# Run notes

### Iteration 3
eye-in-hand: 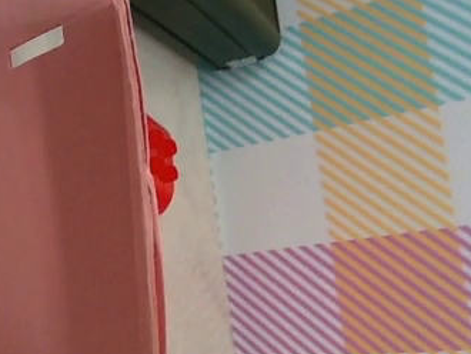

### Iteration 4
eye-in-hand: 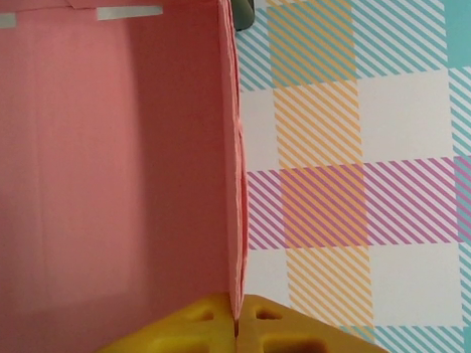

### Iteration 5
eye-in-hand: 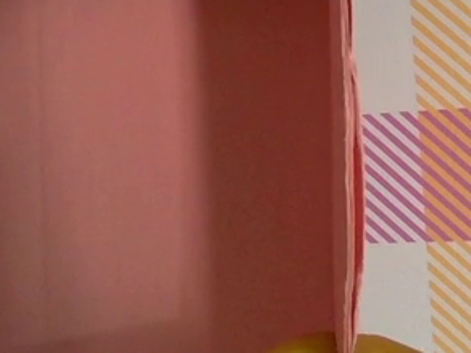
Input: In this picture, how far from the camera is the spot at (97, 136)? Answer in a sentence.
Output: In this image, the depth of the spot at (97, 136) is roughly 0.12 m.
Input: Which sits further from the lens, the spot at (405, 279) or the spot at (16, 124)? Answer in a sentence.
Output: Between the spot at (16, 124) and the spot at (405, 279), the object deeper in the scene is the spot at (405, 279).
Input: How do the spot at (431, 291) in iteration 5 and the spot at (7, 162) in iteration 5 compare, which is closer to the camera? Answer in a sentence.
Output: Comparing how far the spot at (431, 291) in iteration 5 and the spot at (7, 162) in iteration 5 are from the camera, the nearer is the spot at (7, 162) in iteration 5.
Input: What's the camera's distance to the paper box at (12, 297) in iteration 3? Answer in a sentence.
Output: The paper box at (12, 297) in iteration 3 is at a depth of 0.12 m.
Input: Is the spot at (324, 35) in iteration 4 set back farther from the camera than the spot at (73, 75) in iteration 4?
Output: yes
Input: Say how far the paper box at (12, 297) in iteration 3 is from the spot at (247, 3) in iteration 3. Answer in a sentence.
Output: The distance from the paper box at (12, 297) in iteration 3 to the spot at (247, 3) in iteration 3 is 0.29 m.
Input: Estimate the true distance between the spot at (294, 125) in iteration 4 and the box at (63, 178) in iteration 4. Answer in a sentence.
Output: The spot at (294, 125) in iteration 4 and the box at (63, 178) in iteration 4 are 0.31 m apart.
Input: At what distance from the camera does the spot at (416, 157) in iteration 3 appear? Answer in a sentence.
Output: The picture puts the spot at (416, 157) in iteration 3 at a depth of 0.43 m.
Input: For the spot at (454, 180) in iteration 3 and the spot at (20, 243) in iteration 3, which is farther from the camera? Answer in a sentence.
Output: Given the spot at (454, 180) in iteration 3 and the spot at (20, 243) in iteration 3, the farther one from the lens is the spot at (454, 180) in iteration 3.
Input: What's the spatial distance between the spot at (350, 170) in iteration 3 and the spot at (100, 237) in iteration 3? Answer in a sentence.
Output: The estimated distance from the spot at (100, 237) in iteration 3 to the spot at (350, 170) in iteration 3 is 0.34 m.
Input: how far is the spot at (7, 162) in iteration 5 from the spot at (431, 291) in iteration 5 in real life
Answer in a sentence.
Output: The spot at (7, 162) in iteration 5 lies at a distance from the spot at (431, 291) in iteration 5 of about 0.34 m.
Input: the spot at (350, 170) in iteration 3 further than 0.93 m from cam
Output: no
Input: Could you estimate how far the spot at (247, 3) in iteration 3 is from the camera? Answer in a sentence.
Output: The spot at (247, 3) in iteration 3 is at a depth of 0.37 m.
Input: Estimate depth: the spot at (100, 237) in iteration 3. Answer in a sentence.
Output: The z-distance from the camera to the spot at (100, 237) in iteration 3 is 0.12 m.
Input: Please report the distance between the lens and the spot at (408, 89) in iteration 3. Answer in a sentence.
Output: The camera is separated from the spot at (408, 89) in iteration 3 by 0.43 m.
